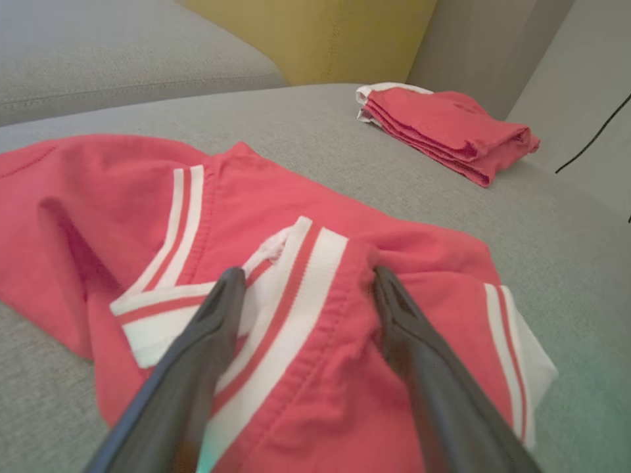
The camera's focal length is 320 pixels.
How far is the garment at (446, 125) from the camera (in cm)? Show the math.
Real size ≈ 18.1 cm
Edge pixels: (368, 85), (515, 162)
Apparent size = sqrt((515 - 368)^2 + (162 - 85)^2) = 166 px
Depth = focal length * real size / apparent size = 320 * 18.1 / 166 = 34.9 cm
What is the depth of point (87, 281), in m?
0.122
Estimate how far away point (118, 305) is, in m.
0.111
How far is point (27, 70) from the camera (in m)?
0.372
